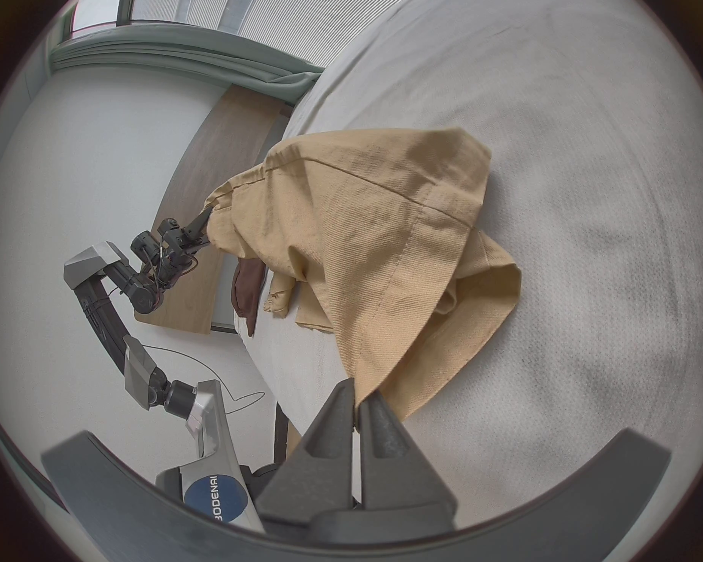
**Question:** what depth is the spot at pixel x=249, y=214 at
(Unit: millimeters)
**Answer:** 220 millimeters

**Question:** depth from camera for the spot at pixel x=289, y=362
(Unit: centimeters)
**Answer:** 26.5 centimeters

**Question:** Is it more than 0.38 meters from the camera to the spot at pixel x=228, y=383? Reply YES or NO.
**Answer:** YES

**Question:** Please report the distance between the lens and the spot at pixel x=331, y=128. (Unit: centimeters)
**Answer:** 33.0 centimeters

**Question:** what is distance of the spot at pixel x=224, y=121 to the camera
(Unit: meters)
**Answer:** 0.810 meters

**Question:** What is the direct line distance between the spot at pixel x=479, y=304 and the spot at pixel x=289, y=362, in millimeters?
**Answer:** 257 millimeters

